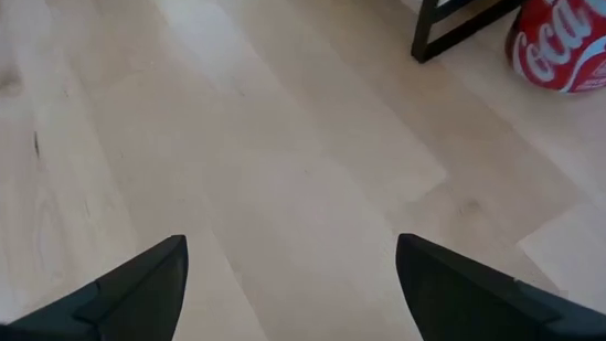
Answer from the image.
<question>Lining up with the red Coca-Cola can at (557, 45) — what's the left/right and up/down move for the gripper?
A) 15.0 cm to the right, then 6.0 cm up B) 15.0 cm to the right, then 6.0 cm down C) 15.0 cm to the left, then 6.0 cm up D) 15.0 cm to the left, then 6.0 cm down</question>
<answer>A</answer>
